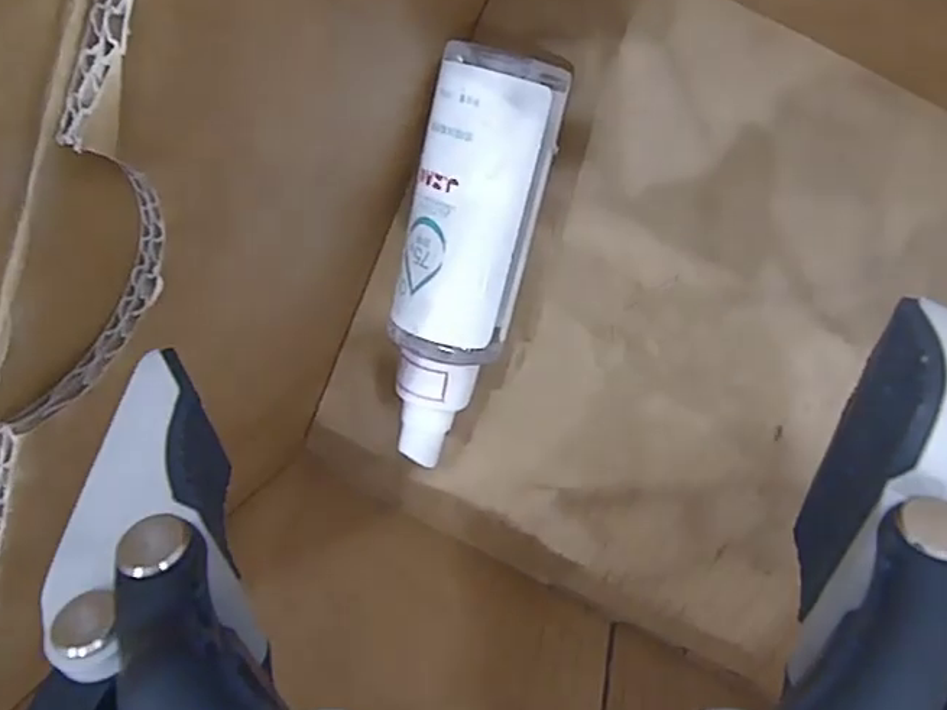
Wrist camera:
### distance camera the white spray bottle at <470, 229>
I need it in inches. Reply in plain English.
Looking through the camera, the white spray bottle at <470, 229> is about 8.2 in away.

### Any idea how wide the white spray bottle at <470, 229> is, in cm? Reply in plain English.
A grasp on the white spray bottle at <470, 229> requires a jaw opening of about 3.8 cm.

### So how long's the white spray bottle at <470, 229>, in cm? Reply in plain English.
The maximum extent of the white spray bottle at <470, 229> is roughly 13.9 cm.

